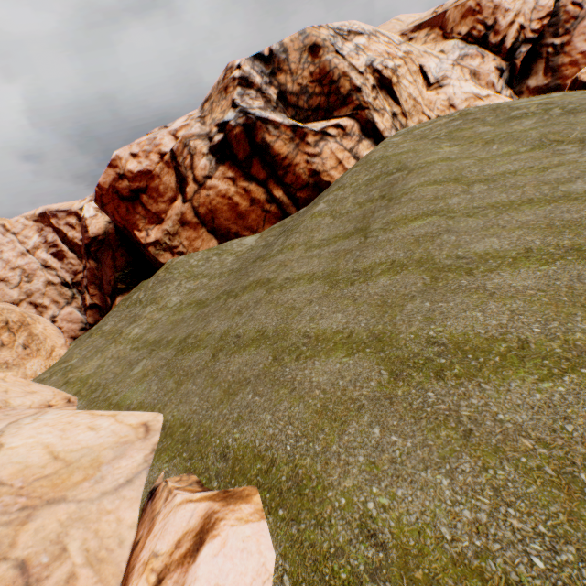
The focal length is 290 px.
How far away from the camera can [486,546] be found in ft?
9.03

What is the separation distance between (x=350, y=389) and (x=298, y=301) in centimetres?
443

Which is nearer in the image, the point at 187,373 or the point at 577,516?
the point at 577,516

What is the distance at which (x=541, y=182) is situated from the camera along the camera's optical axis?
9039 mm

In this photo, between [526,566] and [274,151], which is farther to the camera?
[274,151]

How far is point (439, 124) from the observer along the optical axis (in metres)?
21.0

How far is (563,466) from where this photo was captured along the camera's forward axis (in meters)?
2.98

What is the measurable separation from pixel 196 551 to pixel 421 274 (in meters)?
6.80

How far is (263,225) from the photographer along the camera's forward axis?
80.1 ft

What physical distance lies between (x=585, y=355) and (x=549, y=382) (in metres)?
0.66

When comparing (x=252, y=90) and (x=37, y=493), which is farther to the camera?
(x=252, y=90)

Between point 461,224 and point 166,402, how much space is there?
396 inches

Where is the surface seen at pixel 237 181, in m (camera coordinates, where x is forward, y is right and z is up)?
(23.73, -4.49, 9.01)

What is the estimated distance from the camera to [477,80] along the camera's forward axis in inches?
1268

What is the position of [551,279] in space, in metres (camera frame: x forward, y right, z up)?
(5.35, 4.72, 0.24)

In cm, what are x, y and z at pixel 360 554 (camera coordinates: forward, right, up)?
(306, 70, -273)

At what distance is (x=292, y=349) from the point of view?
707cm

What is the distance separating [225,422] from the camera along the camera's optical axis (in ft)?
19.9

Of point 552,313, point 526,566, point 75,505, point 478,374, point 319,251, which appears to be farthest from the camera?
point 319,251

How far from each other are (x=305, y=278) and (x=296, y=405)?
5825mm

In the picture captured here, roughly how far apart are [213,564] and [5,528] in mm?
4067

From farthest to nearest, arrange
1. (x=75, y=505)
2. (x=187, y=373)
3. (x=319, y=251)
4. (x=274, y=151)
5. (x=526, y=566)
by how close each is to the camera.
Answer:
1. (x=274, y=151)
2. (x=319, y=251)
3. (x=187, y=373)
4. (x=75, y=505)
5. (x=526, y=566)

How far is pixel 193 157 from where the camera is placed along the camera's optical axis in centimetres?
2433
